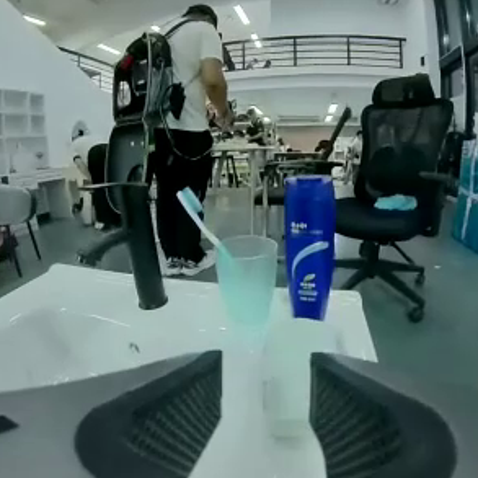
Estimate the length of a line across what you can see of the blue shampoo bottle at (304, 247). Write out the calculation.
Real size ≈ 5.3 cm
Edges: (284, 247), (333, 247)
Apparent size = 333 − 284 = 49 px
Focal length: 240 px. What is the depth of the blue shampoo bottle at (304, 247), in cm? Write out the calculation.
Distance = focal length × real size ÷ apparent size = 240 × 5.3 ÷ 49 = 26.0 cm
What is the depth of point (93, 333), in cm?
27.6
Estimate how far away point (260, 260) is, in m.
0.267
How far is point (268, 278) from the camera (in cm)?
28.2
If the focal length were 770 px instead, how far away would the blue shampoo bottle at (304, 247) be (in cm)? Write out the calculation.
Distance = focal length × real size ÷ apparent size = 770 × 5.3 ÷ 49 = 83.3 cm
